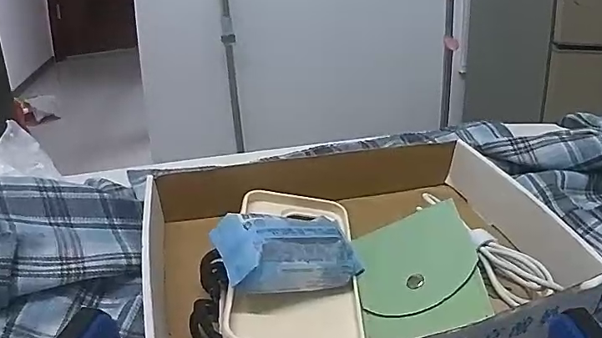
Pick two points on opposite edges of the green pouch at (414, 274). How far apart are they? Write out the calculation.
True size: about 6.9 cm
Opposite edges: (358, 291), (477, 256)
Size in pixels = sqrt((477 - 358)^2 + (291 - 256)^2) = 124 px
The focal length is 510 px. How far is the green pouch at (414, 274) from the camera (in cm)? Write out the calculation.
Depth = focal length * true size / size in pixels = 510 * 6.9 / 124 = 28.4 cm
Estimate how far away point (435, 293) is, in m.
0.259
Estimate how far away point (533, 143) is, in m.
0.429
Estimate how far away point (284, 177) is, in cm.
36.9
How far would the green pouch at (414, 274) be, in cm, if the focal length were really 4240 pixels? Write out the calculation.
Depth = focal length * true size / size in pixels = 4240 * 6.9 / 124 = 235.9 cm
